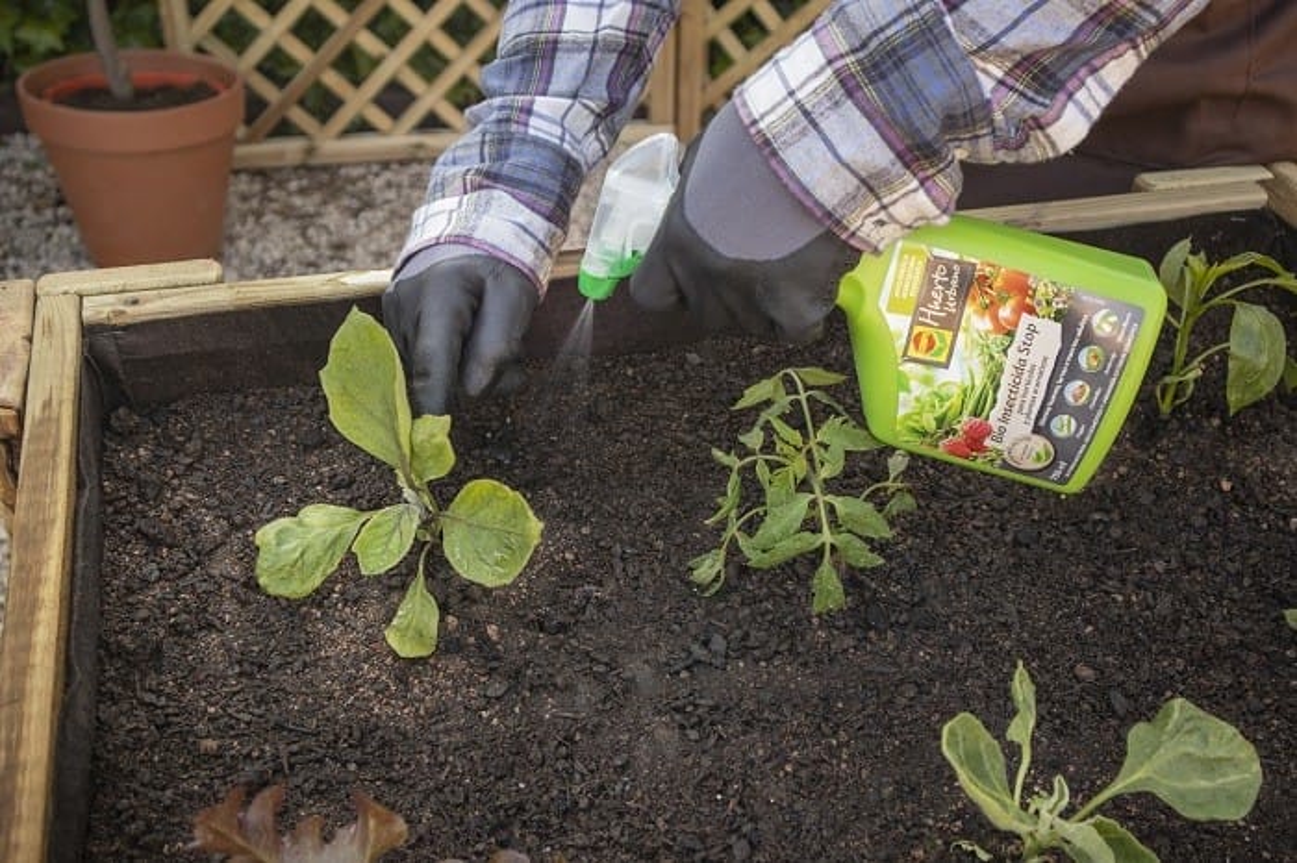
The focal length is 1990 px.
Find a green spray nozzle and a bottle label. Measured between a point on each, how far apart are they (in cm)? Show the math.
Green spray nozzle: pixel (629, 213), depth ≈ 96.1 cm
Bottle label: pixel (1003, 362), depth ≈ 93.7 cm
Difference in the image plane ≈ 19.1 cm
Depth difference = 96.1 - 93.7 = 2.4 cm
Total distance = √(difference in the image plane² + depth difference²) = √(19.1² + 2.4²) = 19.3 cm
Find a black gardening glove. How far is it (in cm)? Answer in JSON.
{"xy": [742, 245], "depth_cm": 91.7}
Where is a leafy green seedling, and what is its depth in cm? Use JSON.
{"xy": [419, 517], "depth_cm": 88.4}
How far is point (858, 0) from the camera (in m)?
0.886
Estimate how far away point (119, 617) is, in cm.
89.1
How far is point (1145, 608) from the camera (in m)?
0.927
